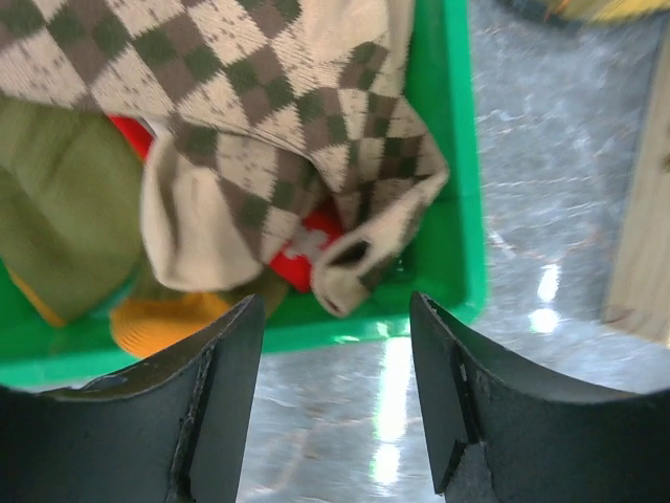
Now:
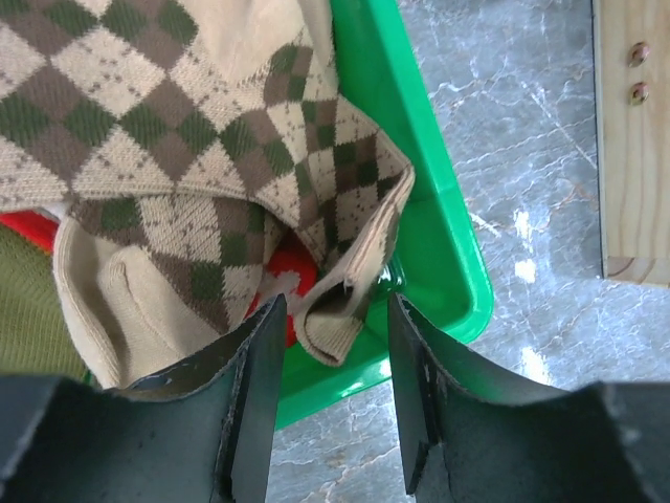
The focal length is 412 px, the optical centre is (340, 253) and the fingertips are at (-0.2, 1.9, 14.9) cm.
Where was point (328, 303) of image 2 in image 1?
[344, 261]
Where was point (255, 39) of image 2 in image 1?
[344, 31]
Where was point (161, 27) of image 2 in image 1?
[274, 5]
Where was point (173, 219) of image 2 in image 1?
[241, 156]
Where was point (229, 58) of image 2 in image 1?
[320, 41]
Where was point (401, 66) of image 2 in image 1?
[458, 83]
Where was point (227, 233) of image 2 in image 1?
[280, 179]
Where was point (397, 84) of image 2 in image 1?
[451, 97]
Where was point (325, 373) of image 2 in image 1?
[326, 318]
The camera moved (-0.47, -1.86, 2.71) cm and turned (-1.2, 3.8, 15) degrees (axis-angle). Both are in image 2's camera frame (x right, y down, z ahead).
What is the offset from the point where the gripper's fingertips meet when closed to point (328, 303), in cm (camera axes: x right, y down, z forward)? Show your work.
In image 1: (344, 261)
Lens distortion: small
Corrected for the turn = (344, 261) rotated by (1.2, -3.8, -15) degrees = (318, 255)
Shift in y = 255 - 303 = -48 px
Pixels from centre = 255 - 253 = 2 px
Depth = (focal length × move down - pixels from centre × move ahead) / shift = (412 × (-1.86) - 2 × 2.71) / (-48) = (-766.32 - 5.42) / (-48) = -771.74 / (-48) = 16.1 cm
Right of the camera = (x - centre x) × depth / focal length = (328 - 340) × 16.1 / 412 = -0.5 cm
Down from the camera = (y - centre y) × depth / focal length = (303 - 253) × 16.1 / 412 = 2.0 cm
From the fingertips = (right, down, depth) - fingertips = (-0.5, 2.0, 16.1) - (-0.2, 1.9, 14.9) = (-0.3, 0.1, 1.2) cm
If I closed now, would that point be between the fingertips? maybe
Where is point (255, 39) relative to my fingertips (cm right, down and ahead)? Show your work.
In image 1: (344, 31)
Lens distortion: small, but the shift is too small to rely on once the turn is undone
Depth by eye ≈ 14.7 cm
Right of the camera = (x - centre x) × depth / focal length = (255 - 340) × 14.7 / 412 = -3.0 cm
Down from the camera = (y - centre y) × depth / focal length = (39 - 253) × 14.7 / 412 = -7.6 cm
From the fingertips = (right, down, depth) - fingertips = (-3.0, -7.6, 14.7) - (-0.2, 1.9, 14.9) = (-2.8, -9.5, -0.2) cm
If I closed now, would that point be between the fingertips? no
